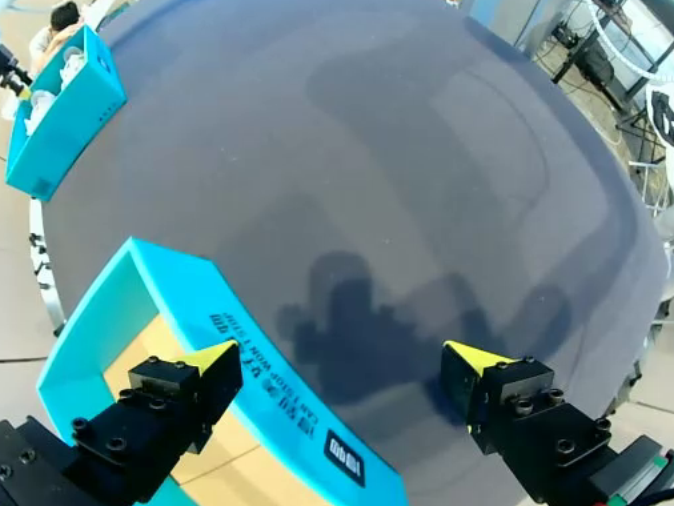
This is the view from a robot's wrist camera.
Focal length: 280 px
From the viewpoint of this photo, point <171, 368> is 7cm away.
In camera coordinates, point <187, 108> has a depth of 36cm.
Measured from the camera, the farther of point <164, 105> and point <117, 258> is point <164, 105>.
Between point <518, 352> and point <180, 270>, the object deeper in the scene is point <518, 352>.
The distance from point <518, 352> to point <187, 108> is 59cm.
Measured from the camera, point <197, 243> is 33cm away.
